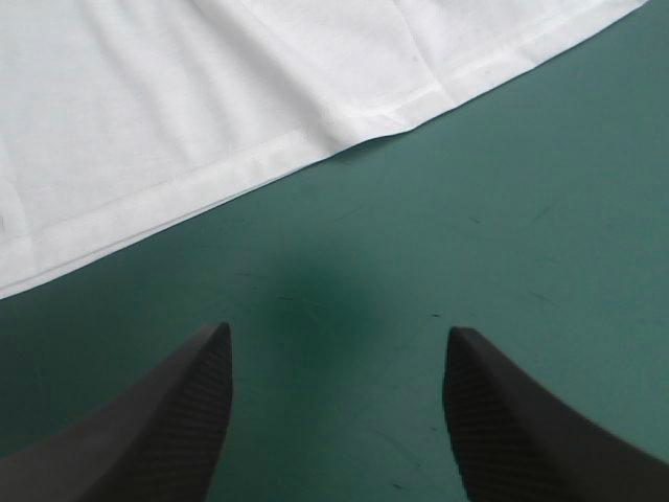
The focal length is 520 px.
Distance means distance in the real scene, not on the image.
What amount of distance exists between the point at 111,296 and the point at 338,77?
0.544 ft

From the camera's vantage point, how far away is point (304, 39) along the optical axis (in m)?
0.281

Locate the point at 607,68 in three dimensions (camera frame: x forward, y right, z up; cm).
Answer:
(29.0, 15.3, 8.8)

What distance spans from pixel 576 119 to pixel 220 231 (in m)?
0.204

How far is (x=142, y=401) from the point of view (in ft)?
0.277

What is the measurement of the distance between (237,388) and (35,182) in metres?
0.149

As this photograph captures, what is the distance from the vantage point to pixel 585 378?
278 millimetres

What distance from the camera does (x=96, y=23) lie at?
274 mm

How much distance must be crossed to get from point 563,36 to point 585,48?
1.4 centimetres

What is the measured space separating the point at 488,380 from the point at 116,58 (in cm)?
25.7

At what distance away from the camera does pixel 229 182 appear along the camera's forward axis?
0.273 m

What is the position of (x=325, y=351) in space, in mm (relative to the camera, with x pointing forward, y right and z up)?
(273, -4, -66)

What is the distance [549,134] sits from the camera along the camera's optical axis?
0.286 meters

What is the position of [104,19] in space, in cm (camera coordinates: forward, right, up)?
(27.4, -12.1, 10.9)

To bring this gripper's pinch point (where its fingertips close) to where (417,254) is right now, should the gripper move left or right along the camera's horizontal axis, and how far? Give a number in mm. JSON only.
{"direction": "right", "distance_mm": 44}

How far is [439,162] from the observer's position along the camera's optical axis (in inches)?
11.08

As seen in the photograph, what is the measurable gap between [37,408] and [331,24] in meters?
0.251

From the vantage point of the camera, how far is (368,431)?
0.271m

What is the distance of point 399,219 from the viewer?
0.913 ft

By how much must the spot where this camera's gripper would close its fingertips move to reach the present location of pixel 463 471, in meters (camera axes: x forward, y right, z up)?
(-0.014, 0.026, -0.019)

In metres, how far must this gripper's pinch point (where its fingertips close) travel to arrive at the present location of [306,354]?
0.154

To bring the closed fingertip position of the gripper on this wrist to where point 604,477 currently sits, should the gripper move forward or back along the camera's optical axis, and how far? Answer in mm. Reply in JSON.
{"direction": "back", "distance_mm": 57}
